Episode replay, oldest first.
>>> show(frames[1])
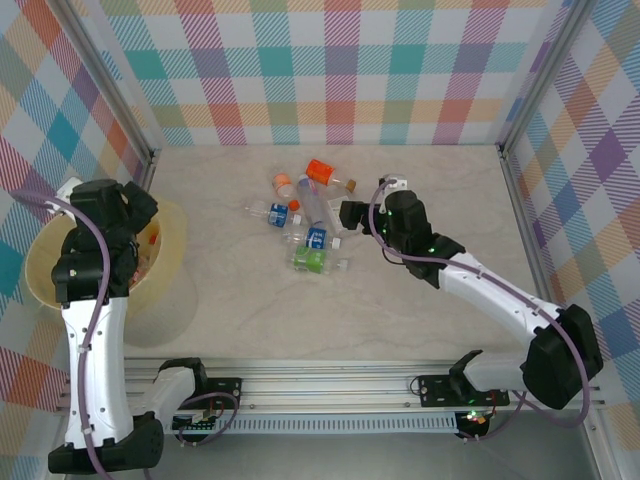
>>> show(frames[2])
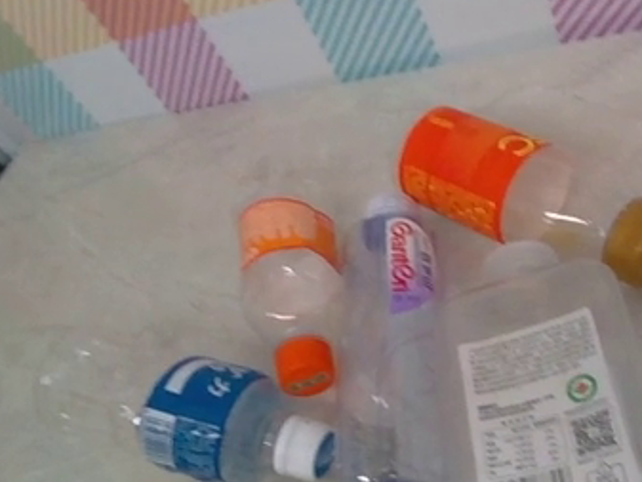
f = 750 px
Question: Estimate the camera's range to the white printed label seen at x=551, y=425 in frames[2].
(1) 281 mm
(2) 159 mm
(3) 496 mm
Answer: 1

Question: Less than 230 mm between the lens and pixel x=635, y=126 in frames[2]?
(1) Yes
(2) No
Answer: 2

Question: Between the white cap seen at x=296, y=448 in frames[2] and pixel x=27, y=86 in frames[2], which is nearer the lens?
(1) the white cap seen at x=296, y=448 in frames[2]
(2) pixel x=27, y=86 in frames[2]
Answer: 1

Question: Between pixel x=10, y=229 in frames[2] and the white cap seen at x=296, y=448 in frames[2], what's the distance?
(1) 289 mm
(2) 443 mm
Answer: 2

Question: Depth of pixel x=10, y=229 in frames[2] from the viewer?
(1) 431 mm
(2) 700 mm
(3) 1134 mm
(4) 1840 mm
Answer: 2

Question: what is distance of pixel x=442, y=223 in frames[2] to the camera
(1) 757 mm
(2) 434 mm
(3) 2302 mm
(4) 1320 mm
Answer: 2

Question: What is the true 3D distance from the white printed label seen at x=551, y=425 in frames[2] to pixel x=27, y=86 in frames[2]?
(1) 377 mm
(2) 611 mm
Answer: 2

